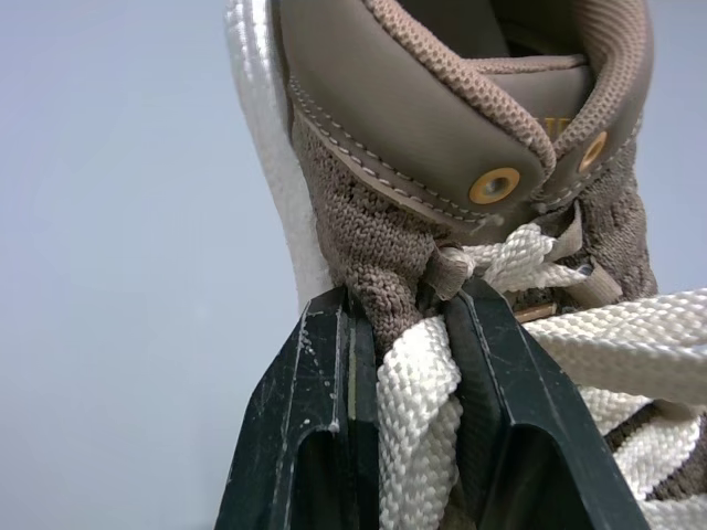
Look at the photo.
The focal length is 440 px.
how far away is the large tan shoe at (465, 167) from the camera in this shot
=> 2.7 inches
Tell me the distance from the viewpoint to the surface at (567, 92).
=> 3.1 inches
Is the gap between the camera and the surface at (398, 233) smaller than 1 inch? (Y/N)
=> N
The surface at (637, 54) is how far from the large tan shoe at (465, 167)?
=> 1.5 inches
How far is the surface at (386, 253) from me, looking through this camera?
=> 3.0 inches
